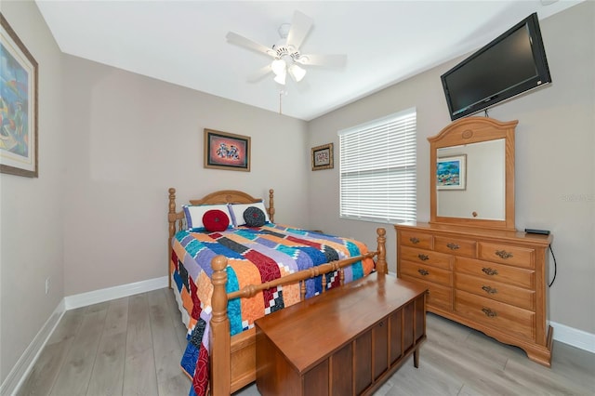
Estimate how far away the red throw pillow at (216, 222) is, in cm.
276.8
